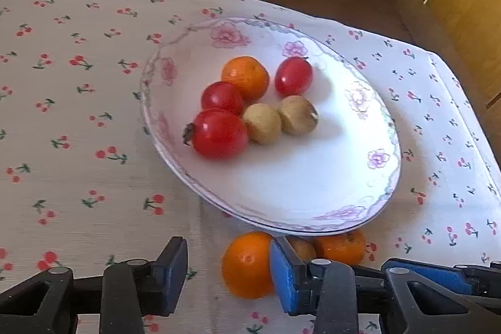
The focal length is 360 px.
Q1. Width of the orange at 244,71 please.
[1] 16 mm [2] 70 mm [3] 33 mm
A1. [3]

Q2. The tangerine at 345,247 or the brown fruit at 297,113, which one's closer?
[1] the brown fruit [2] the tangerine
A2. [2]

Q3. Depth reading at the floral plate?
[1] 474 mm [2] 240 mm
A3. [2]

